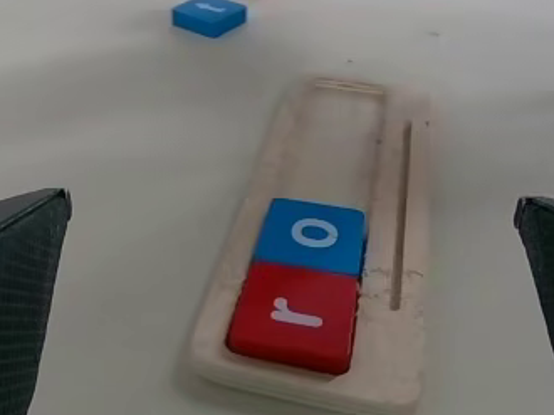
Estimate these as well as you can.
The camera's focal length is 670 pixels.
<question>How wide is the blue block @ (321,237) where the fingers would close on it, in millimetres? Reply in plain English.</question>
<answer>The width across the blue block @ (321,237) works out to 32 millimetres.</answer>
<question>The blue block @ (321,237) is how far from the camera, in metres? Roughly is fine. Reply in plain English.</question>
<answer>The z-distance from the camera to the blue block @ (321,237) is 0.21 metres.</answer>
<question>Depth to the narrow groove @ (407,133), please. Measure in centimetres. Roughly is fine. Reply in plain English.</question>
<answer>Along the camera's viewing axis, the narrow groove @ (407,133) is 29 centimetres out.</answer>
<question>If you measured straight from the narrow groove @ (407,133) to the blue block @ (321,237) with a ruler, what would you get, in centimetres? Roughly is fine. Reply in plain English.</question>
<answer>Measured in 3D, the distance from the narrow groove @ (407,133) to the blue block @ (321,237) is 10 centimetres.</answer>
